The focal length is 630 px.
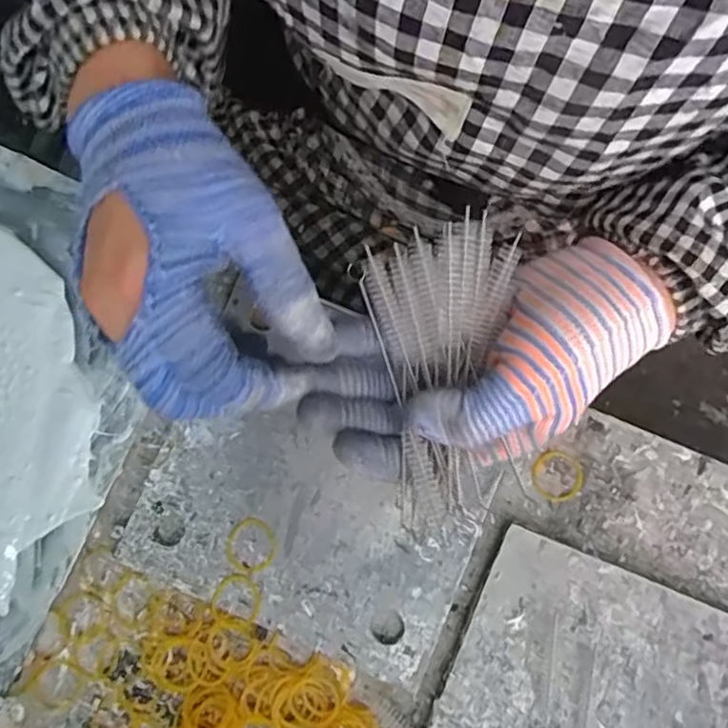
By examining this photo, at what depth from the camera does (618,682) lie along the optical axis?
35.0 cm

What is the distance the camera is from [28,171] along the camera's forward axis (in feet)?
1.340

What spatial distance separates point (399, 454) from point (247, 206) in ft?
0.429

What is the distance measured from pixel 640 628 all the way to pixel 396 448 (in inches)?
7.26

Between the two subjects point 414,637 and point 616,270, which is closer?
point 616,270

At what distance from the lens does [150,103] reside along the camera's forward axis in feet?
0.816

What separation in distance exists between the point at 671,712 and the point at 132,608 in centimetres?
30.9

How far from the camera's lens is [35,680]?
370 millimetres

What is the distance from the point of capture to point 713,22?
0.180 meters

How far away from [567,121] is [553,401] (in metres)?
0.108

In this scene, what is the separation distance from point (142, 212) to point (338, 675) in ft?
0.911

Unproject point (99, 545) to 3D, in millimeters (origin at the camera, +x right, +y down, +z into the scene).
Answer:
(-160, 110, 383)

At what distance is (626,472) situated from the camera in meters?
0.379

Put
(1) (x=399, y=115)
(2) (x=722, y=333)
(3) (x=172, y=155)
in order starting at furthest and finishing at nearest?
(1) (x=399, y=115)
(2) (x=722, y=333)
(3) (x=172, y=155)

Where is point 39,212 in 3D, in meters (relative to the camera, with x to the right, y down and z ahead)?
(-0.207, -0.097, 0.404)

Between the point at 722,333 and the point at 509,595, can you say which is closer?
the point at 722,333

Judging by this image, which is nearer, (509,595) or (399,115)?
(399,115)

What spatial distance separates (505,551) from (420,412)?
133 mm

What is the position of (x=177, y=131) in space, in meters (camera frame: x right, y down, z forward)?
(-0.073, -0.090, 0.247)

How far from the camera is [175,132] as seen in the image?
246 mm

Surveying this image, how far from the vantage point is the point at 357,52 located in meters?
0.244

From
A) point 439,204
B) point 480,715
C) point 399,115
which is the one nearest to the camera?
point 399,115

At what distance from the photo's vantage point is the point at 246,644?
371 millimetres
